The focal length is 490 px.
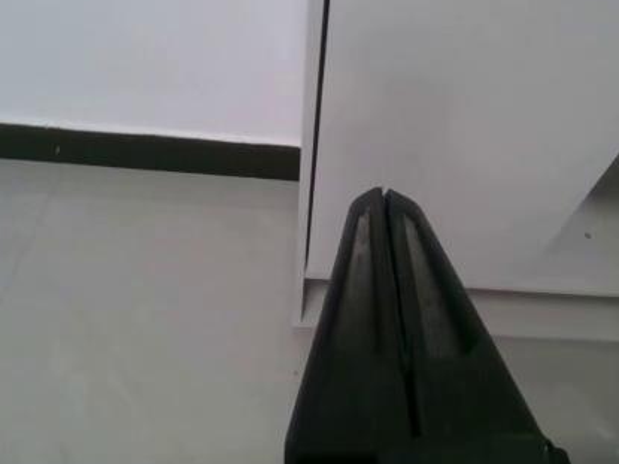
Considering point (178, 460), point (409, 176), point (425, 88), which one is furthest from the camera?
point (178, 460)

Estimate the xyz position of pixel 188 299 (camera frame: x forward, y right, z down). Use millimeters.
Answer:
(652, -158, 88)

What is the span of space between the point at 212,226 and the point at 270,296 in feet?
0.461

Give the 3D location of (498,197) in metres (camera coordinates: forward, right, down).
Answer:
(0.409, 0.165, -0.030)

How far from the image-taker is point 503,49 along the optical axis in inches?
11.65

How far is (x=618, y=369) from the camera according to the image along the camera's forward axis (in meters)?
0.626

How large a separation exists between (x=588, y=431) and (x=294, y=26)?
622 millimetres

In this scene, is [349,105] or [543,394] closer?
[349,105]

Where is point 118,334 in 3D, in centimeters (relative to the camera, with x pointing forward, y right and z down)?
(62.1, -23.7, 12.8)

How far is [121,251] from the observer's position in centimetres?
68.5

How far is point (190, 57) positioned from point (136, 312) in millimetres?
334

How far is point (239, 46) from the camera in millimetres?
609

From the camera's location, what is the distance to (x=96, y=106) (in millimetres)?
693

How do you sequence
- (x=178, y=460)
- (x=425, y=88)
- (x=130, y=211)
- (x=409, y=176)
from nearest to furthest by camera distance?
(x=425, y=88) < (x=409, y=176) < (x=178, y=460) < (x=130, y=211)

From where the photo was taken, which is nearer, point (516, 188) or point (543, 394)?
point (516, 188)

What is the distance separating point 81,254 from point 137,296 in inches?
4.15

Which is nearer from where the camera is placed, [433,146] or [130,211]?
[433,146]

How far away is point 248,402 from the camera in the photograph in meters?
0.582

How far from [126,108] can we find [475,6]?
1.801 feet

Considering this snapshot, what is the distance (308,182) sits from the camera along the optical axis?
0.394 metres

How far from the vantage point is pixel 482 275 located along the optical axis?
51.0 cm

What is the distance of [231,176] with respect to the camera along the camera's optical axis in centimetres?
76.2

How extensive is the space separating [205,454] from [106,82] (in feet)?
1.599
